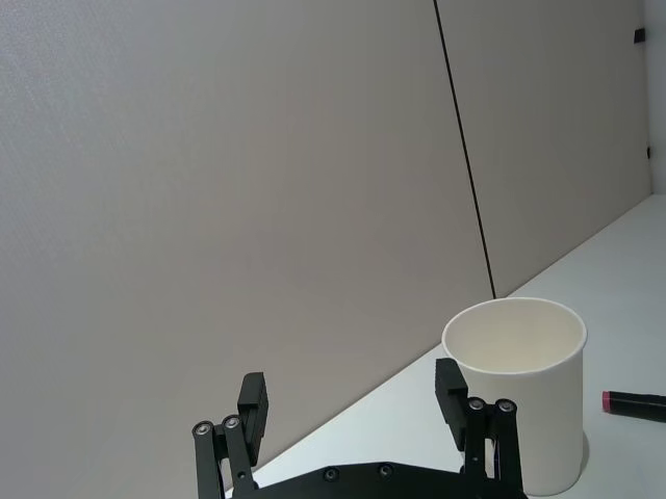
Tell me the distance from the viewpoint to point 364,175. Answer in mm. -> 396mm.
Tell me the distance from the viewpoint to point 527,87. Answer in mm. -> 499mm.
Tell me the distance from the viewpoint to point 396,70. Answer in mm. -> 402mm.
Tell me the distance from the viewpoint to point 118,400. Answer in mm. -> 307mm.
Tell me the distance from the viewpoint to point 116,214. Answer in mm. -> 293mm.
